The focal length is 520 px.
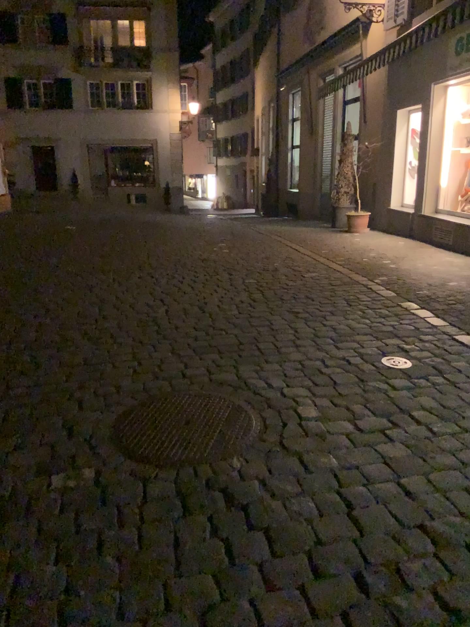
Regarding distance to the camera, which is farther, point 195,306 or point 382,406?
point 195,306

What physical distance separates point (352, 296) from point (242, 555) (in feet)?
11.5

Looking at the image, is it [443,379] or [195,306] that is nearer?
[443,379]

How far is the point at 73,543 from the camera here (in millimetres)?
1796

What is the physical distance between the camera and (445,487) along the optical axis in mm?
2098

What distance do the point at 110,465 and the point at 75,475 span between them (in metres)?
0.15

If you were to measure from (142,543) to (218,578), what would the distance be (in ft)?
1.00

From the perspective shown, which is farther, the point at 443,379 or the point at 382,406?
the point at 443,379

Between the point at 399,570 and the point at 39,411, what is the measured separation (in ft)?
6.15

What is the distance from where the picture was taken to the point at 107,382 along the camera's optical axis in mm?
3049

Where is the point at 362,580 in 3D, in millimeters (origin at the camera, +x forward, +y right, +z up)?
(1662, 412, -879)

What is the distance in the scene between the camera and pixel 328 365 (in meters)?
3.36

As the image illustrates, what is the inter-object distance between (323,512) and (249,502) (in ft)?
0.92

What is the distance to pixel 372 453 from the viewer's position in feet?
7.72

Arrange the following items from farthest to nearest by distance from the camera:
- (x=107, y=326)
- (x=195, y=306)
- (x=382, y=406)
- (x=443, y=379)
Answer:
(x=195, y=306)
(x=107, y=326)
(x=443, y=379)
(x=382, y=406)

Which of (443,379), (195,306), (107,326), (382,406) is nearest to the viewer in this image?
(382,406)

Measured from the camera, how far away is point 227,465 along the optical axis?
2.22 metres

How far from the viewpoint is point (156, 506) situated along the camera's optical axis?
6.49 ft

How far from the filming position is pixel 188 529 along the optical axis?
6.15 feet

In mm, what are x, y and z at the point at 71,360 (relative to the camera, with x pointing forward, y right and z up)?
(3369, -1061, -348)

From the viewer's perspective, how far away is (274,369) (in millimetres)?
3252

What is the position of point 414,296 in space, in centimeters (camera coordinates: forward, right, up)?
(490, 170, 10)

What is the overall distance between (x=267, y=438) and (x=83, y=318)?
93.1 inches
